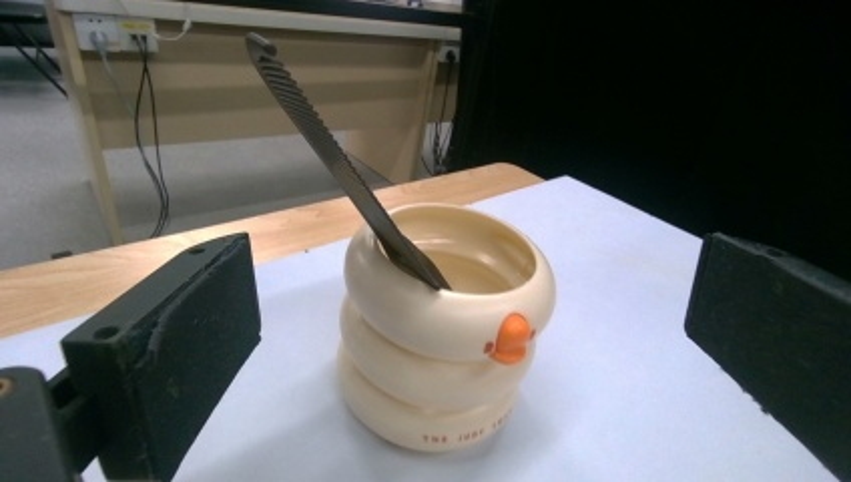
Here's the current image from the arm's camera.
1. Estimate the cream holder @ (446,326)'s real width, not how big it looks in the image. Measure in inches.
About 3.7 in across.
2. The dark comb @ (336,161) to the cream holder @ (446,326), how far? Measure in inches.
Around 3.0 in, point to point.
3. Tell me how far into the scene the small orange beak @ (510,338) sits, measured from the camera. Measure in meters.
I'd say 0.177 m.
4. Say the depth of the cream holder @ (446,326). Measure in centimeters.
Approximately 17.6 cm.
